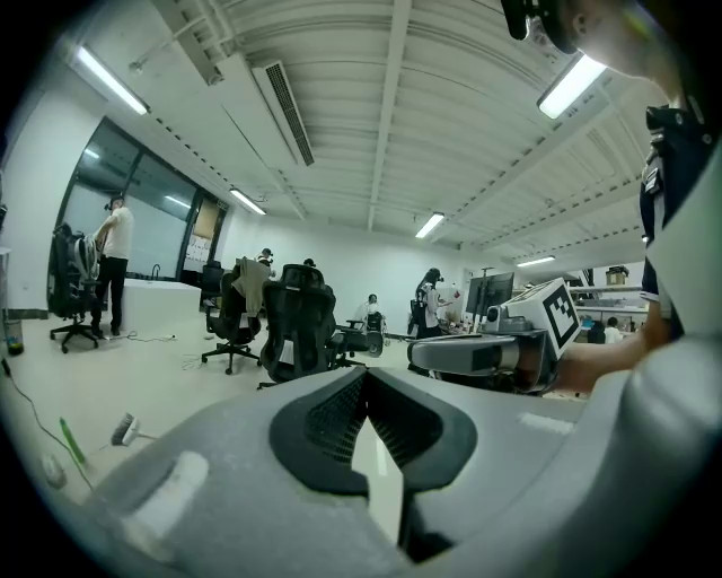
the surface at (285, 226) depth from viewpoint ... 415.3 centimetres.
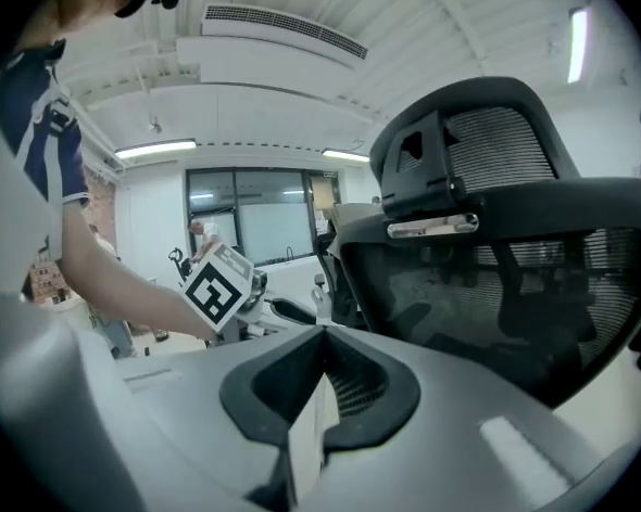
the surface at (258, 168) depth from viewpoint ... 314.9 centimetres.
